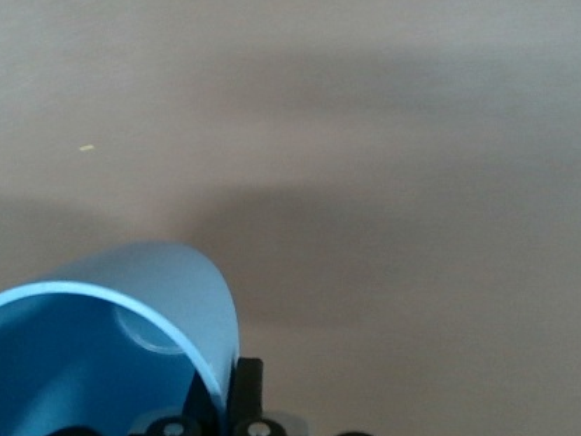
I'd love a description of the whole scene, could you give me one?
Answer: Most of the view is a plain, greyish-beige surface with soft shadows and one tiny pale yellowish fleck. In the lower left corner, a light blue, rounded container with an open rim is partly cut off by the edge of the frame. Black gripper parts with visible screw heads are next to it along the bottom.
Figure out whether the spot at pixel (504, 366) or the spot at pixel (510, 72) is nearer the camera.
Answer: The spot at pixel (510, 72) is closest.
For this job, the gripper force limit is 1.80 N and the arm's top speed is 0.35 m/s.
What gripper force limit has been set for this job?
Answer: 1.80 N
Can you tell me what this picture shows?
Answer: A light blue, cup-like container sits beside black gripper parts at the lower left, against a plain greyish-beige surface.
Depth of the light blue cup at pixel (79, 375) from the viewer?
Answer: About 7.5in from the camera.
